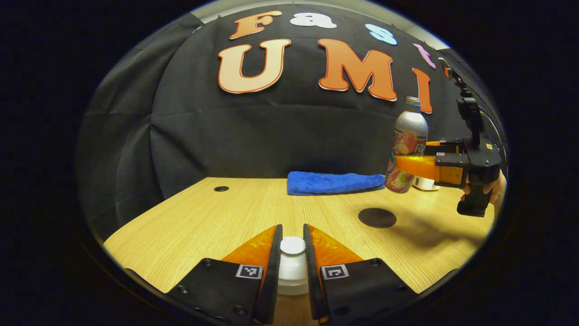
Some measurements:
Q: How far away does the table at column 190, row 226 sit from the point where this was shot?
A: ~23.7 centimeters
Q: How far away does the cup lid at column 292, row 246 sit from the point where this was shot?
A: ~10.2 centimeters
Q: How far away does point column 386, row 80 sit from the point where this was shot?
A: ~40.8 centimeters
